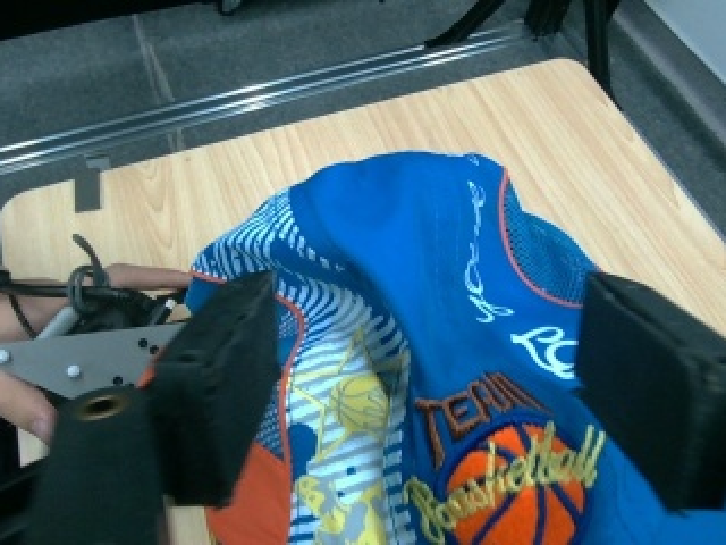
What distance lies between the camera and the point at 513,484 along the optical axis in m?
0.098

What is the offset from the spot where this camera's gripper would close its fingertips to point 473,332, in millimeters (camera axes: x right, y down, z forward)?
(14, 7, 11)

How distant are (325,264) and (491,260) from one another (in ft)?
0.204

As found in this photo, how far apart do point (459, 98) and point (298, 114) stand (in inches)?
34.56

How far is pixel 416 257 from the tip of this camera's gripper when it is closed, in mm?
13

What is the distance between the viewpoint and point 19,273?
0.409 meters

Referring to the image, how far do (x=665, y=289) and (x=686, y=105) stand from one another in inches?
49.88

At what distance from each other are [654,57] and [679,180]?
0.453 metres

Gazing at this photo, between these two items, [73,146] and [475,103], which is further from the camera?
[73,146]

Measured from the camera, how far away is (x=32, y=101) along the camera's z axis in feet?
4.264

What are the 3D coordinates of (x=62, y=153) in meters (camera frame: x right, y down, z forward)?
(-0.735, -0.292, 1.231)

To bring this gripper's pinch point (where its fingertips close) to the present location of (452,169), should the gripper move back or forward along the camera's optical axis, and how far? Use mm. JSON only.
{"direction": "forward", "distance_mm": 46}

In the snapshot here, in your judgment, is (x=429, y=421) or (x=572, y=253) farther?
(x=572, y=253)

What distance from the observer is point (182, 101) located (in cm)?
131.9

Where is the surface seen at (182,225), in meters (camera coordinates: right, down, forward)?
(-0.155, -0.040, 0.432)

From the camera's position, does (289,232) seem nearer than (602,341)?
No

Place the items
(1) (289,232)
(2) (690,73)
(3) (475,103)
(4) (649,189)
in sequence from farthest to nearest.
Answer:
(2) (690,73), (3) (475,103), (4) (649,189), (1) (289,232)

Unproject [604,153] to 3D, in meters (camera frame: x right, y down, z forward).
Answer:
(0.245, -0.121, 0.486)

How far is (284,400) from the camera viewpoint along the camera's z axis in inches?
5.03

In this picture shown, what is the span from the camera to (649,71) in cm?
143.6

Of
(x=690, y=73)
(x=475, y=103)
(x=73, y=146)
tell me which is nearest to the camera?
(x=475, y=103)

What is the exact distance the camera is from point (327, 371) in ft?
0.411

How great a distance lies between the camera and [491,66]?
141.9 centimetres

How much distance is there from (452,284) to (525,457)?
4.9 centimetres

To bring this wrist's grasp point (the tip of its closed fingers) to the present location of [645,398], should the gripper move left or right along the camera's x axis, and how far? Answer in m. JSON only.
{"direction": "right", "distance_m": 0.029}

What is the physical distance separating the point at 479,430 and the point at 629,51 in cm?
174.6

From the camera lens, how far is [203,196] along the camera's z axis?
44.7cm
